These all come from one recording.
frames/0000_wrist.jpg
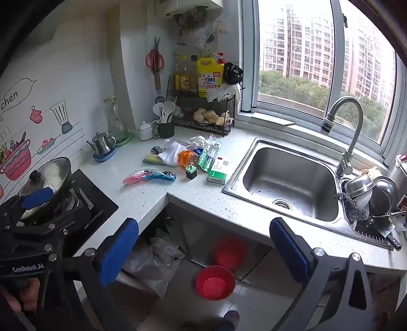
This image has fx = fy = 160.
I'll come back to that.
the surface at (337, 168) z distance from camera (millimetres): 516
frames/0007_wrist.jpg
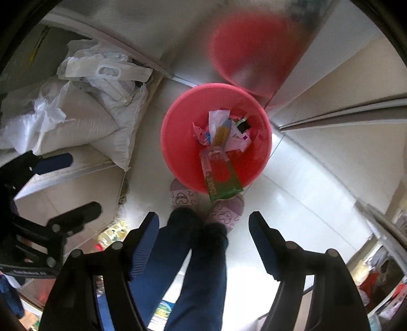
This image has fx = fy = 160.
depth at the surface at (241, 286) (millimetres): 590
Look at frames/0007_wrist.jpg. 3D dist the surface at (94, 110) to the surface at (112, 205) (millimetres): 411
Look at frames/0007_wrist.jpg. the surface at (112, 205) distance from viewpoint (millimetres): 564
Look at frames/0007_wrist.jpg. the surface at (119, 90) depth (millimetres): 325
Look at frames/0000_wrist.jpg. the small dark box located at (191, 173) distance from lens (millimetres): 498
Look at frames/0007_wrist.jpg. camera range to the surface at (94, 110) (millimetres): 317
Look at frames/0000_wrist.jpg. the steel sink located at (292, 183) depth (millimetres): 715
